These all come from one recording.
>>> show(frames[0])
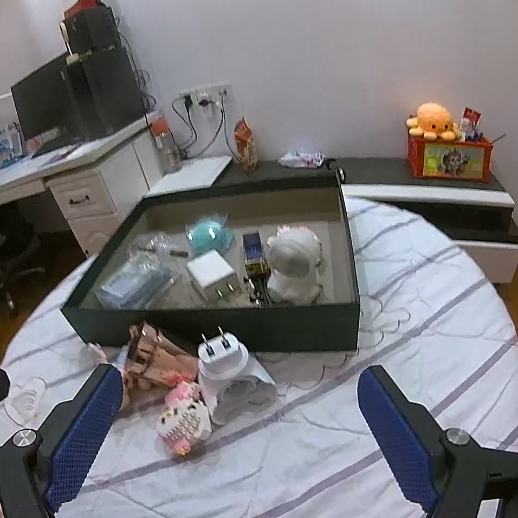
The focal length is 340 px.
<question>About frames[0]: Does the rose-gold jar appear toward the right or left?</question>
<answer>left</answer>
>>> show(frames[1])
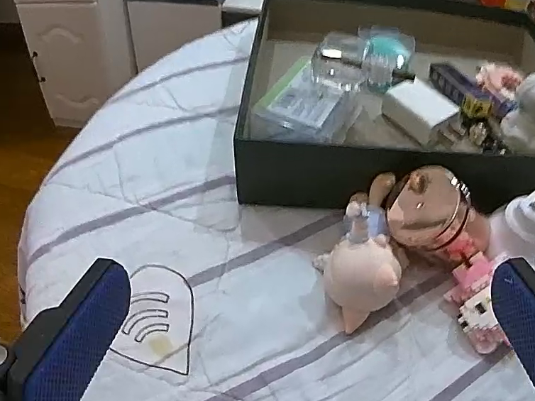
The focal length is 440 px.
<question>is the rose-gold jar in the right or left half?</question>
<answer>right</answer>
